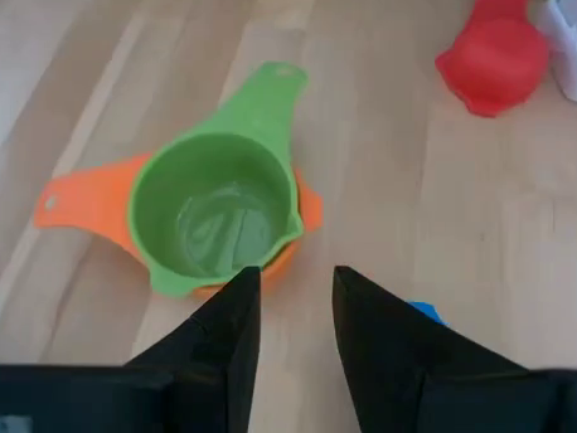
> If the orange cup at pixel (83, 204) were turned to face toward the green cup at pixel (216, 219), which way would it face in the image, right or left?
right
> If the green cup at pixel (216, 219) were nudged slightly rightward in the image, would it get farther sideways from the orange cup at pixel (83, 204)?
yes
